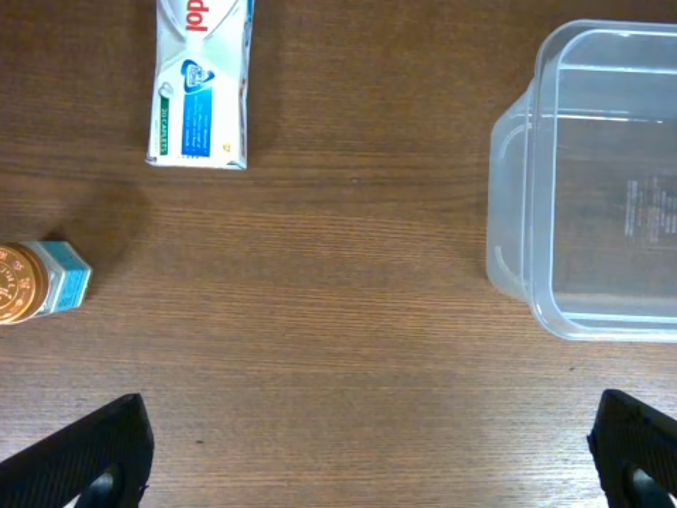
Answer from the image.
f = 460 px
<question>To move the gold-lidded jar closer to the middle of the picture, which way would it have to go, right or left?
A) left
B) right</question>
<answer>B</answer>
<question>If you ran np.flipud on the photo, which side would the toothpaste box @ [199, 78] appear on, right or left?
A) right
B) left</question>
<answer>B</answer>
